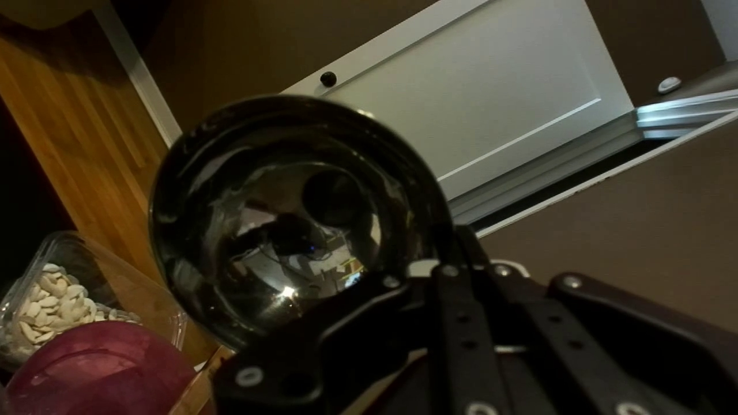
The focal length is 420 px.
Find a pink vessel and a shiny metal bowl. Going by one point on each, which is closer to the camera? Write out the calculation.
Pink vessel: at (104, 369), depth: about 31.6 cm
Shiny metal bowl: at (294, 219), depth: about 20.3 cm
Comparison: 20.3 < 31.6
Closer to the camera: shiny metal bowl
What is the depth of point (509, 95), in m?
2.211
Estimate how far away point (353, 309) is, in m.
0.107
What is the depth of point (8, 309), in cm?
37.7
